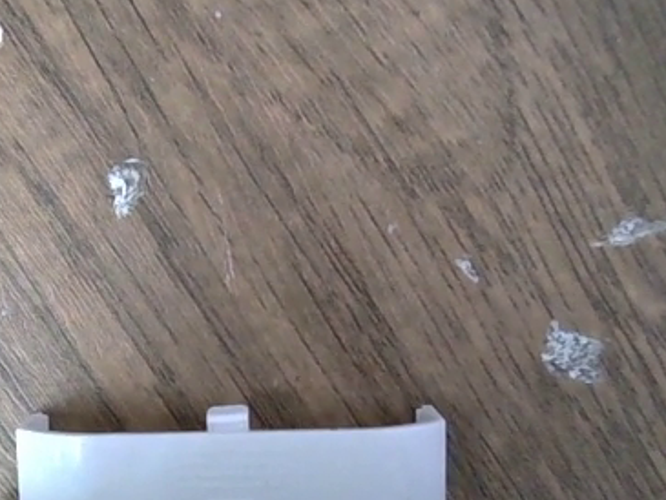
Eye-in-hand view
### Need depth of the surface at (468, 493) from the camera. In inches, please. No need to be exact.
4 in.

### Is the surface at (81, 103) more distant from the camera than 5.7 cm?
yes

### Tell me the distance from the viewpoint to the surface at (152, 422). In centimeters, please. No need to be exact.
That's 9 cm.

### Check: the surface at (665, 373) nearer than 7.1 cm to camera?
no

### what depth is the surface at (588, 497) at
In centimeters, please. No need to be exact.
The depth is 10 cm.

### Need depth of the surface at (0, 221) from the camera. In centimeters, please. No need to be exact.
Close to 9 cm.

